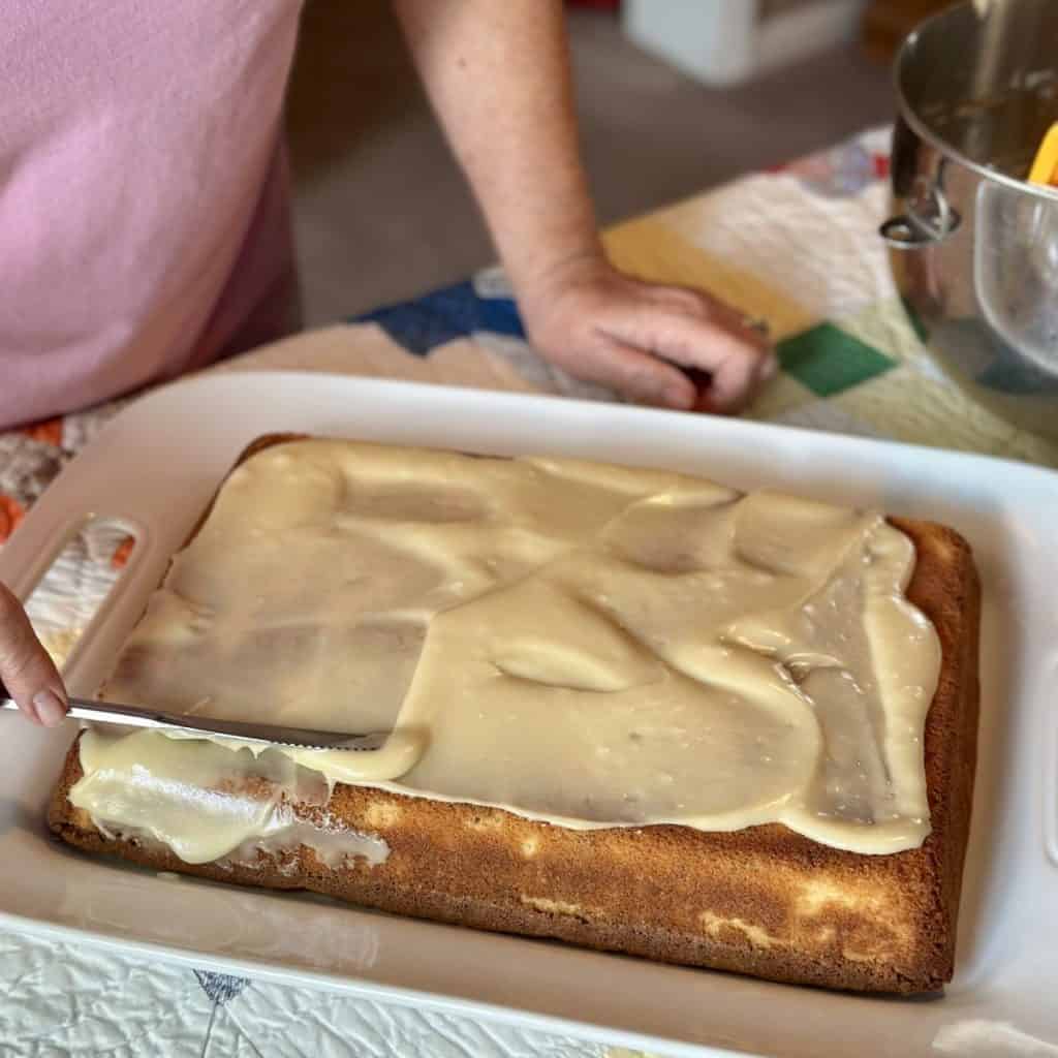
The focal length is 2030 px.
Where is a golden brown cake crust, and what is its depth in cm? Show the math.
Pixel: (671, 867)
Edge pixels: (68, 841), (963, 829)
Span in pixels = √((963 − 68)² + (841 − 829)²) = 895 px
Physical span ≈ 32.0 cm
Depth = focal length × physical span / span in pixels = 2030 × 32.0 / 895 = 72.6 cm
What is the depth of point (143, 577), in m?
0.838
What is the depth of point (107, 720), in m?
0.739
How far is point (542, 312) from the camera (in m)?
0.962
